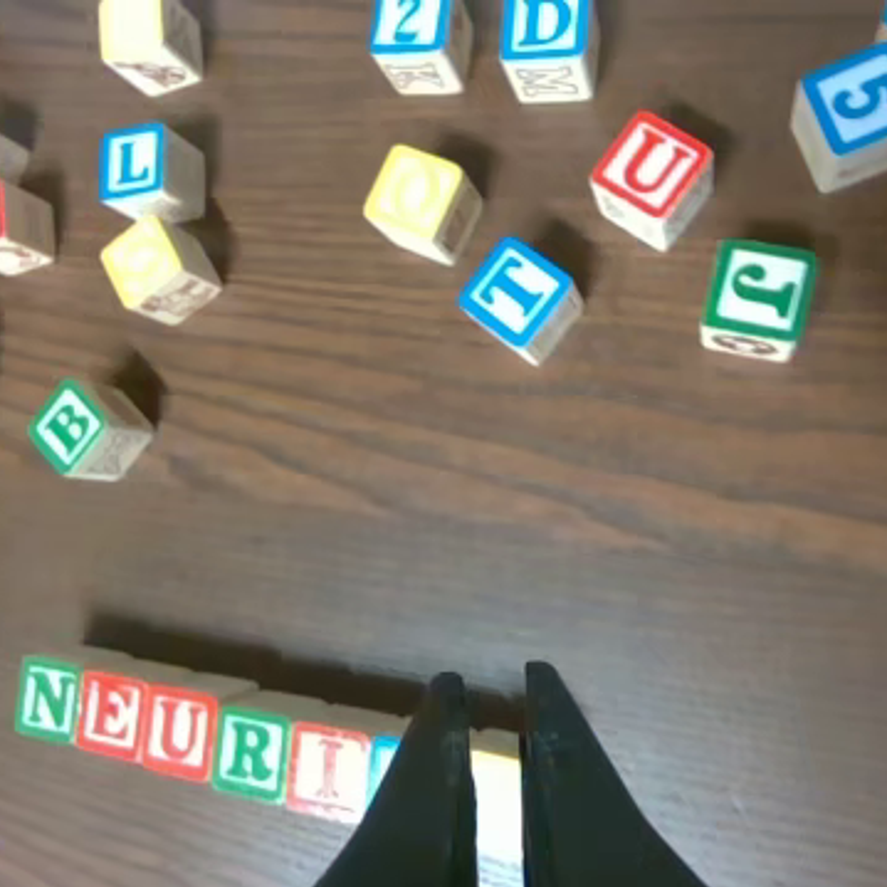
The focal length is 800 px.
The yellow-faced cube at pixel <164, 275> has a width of 0.038 m.
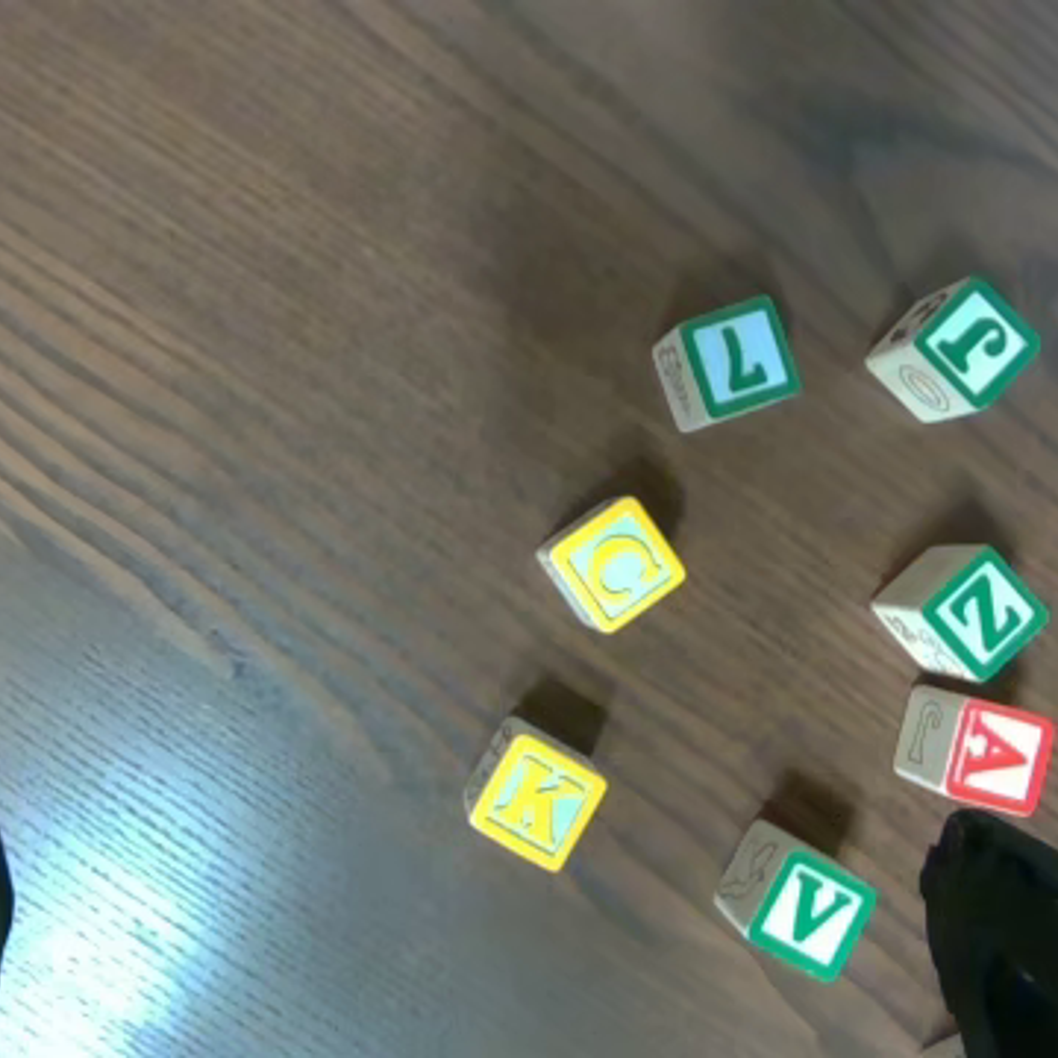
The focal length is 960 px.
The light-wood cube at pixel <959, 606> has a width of 0.039 m.
